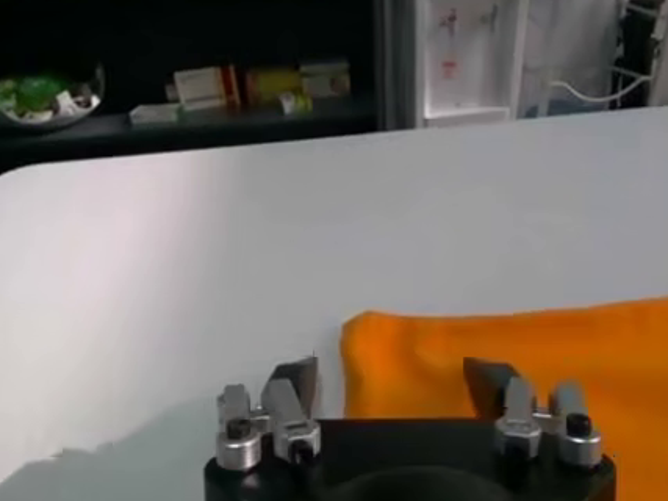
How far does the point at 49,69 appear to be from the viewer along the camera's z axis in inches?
62.03

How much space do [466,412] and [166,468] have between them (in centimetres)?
12.5

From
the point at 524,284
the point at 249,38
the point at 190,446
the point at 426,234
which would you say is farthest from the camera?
the point at 249,38

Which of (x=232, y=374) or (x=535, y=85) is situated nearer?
(x=232, y=374)

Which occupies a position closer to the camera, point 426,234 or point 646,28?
point 426,234

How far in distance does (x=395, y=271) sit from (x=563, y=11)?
1.687 meters

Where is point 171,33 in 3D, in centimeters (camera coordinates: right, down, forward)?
(-47.3, -63.1, 153.0)

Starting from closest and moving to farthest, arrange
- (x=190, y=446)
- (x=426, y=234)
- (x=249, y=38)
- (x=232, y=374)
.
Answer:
1. (x=190, y=446)
2. (x=232, y=374)
3. (x=426, y=234)
4. (x=249, y=38)

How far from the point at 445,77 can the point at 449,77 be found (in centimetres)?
1.4

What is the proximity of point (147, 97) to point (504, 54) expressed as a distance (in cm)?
106.6

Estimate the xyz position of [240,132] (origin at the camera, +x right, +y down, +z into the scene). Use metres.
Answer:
(-0.261, -0.331, 1.468)

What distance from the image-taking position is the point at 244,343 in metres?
0.256

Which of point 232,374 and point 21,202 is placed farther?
point 21,202

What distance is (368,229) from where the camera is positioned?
12.98 inches

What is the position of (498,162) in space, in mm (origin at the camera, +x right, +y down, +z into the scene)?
(127, -68, 391)

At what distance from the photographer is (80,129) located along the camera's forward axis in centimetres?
147.1

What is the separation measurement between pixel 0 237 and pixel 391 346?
0.286 meters

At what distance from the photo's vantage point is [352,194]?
0.367 meters

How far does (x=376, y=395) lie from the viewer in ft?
0.721

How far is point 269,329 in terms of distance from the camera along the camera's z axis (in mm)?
263

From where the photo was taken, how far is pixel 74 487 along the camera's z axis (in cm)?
20.1

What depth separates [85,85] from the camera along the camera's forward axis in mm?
1572

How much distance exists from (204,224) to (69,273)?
0.280 ft
